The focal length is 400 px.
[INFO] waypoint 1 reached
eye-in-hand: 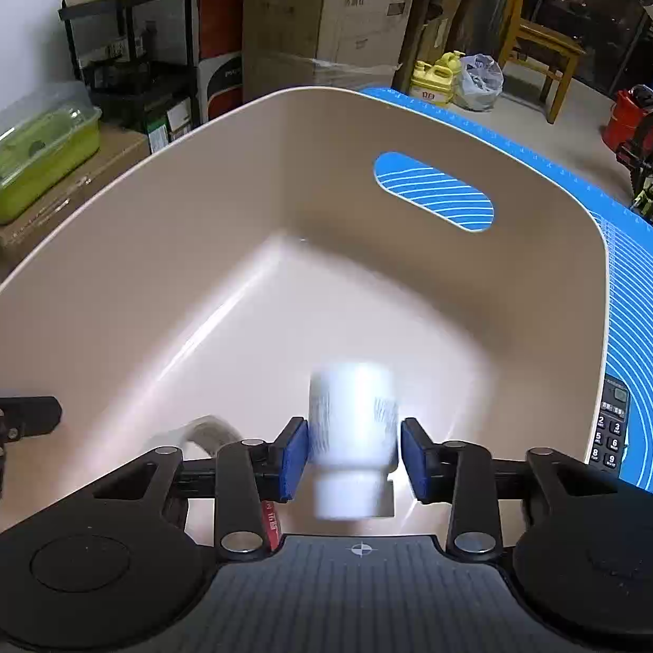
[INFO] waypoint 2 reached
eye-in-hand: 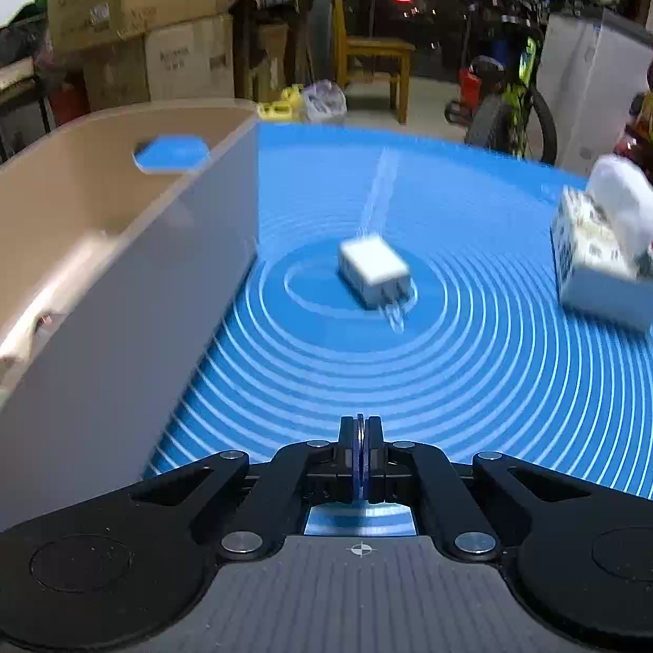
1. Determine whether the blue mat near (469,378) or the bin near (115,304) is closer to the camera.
The bin.
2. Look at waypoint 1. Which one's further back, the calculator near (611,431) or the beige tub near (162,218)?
The calculator.
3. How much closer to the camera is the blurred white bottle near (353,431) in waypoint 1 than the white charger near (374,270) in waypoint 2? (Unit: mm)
143 mm.
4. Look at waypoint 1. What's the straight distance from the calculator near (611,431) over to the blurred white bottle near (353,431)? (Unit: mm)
182 mm.
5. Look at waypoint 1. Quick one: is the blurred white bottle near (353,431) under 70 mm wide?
Yes.
